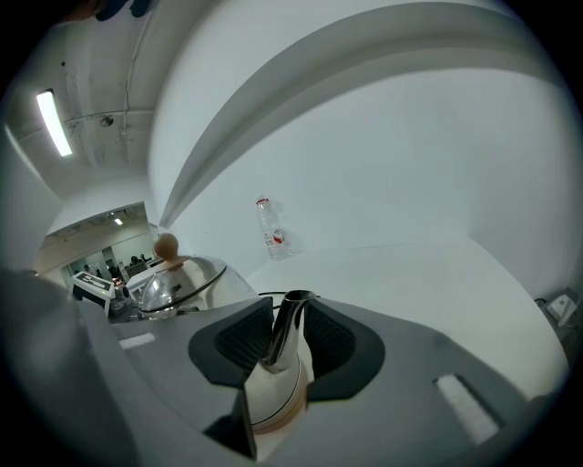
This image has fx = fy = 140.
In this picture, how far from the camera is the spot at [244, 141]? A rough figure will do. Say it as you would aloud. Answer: Twenty-four inches
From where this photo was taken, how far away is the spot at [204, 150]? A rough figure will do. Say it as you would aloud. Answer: Twenty-seven inches
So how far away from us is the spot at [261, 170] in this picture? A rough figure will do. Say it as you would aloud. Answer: Twenty-four inches
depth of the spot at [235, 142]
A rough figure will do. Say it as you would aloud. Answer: Twenty-five inches
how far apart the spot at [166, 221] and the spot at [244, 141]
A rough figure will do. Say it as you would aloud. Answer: One hundred eight inches
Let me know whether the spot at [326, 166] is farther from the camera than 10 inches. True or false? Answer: True
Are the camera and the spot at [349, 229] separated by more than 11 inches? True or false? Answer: True
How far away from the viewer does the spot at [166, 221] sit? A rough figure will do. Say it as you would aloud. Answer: Eighty-five inches
